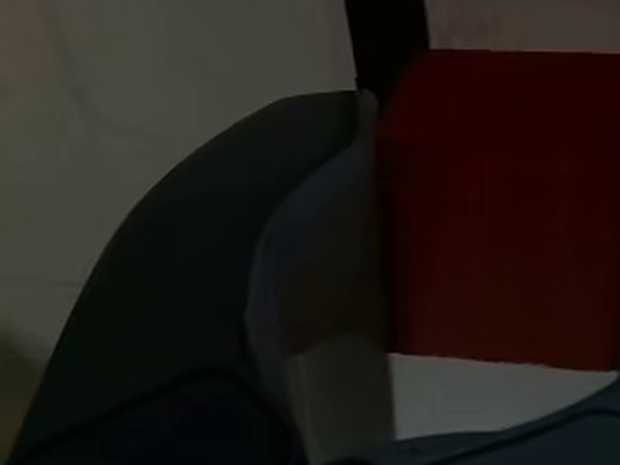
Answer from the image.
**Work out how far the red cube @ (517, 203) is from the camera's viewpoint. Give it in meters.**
0.110 m

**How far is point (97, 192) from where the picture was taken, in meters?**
0.238 m

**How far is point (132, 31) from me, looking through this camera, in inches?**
8.1 in

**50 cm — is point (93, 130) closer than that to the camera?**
Yep

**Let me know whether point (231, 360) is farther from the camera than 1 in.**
Yep

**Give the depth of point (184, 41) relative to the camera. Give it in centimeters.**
20.2 cm

